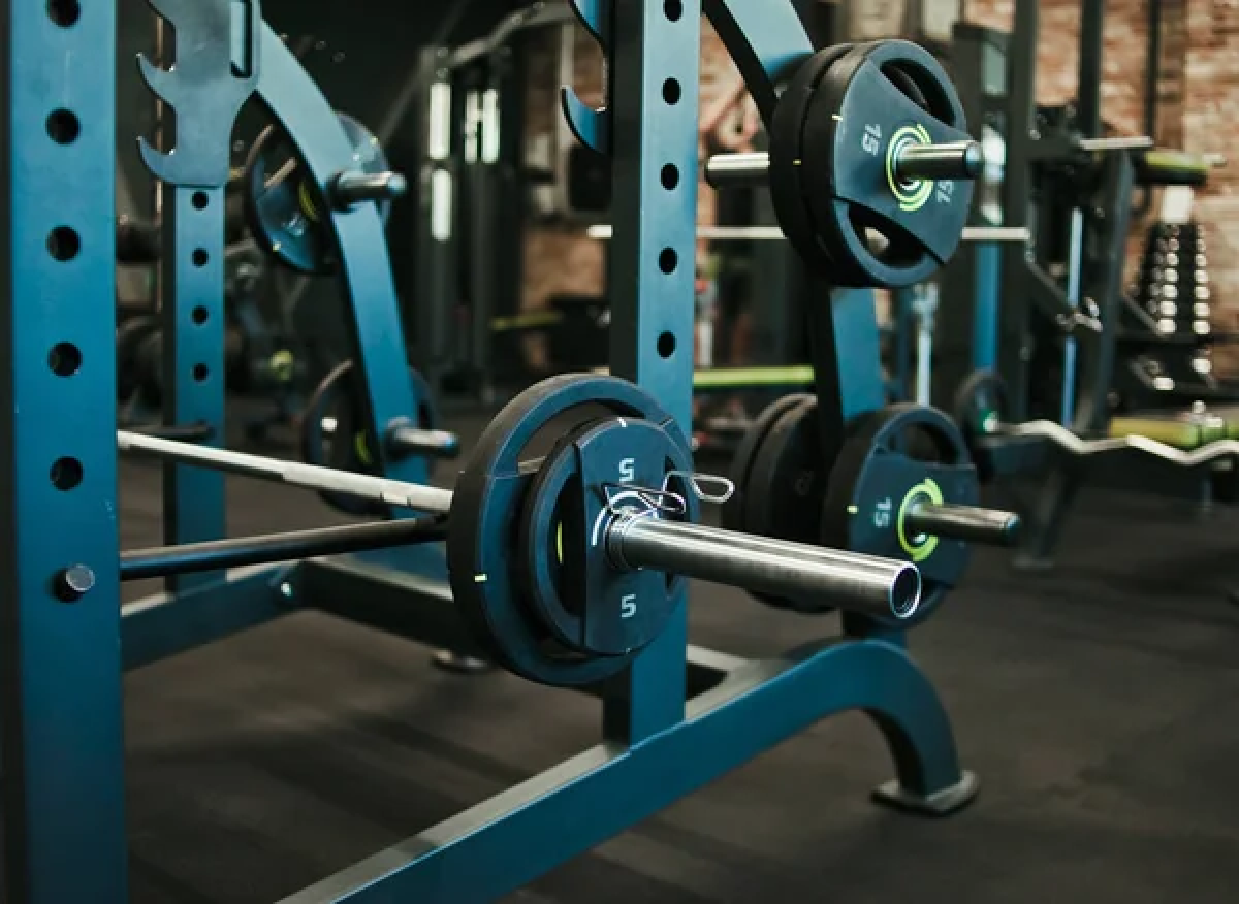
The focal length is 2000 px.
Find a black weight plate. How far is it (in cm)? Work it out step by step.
Pixel: (502, 527)
Edges: (502, 663), (556, 378)
Size in pixels = √((556 - 502)² + (663 - 378)²) = 290 px
True size ≈ 30.5 cm
Depth = focal length · true size / size in pixels = 2000 · 30.5 / 290 = 210.3 cm
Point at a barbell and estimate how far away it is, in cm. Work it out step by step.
Pixel: (583, 531)
Edges: (118, 444), (917, 593)
Size in pixels = √((917 - 118)² + (593 - 444)²) = 813 px
True size ≈ 86.8 cm
Depth = focal length · true size / size in pixels = 2000 · 86.8 / 813 = 213.5 cm
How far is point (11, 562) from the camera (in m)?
1.89
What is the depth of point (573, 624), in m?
2.13
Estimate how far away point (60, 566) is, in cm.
190.1
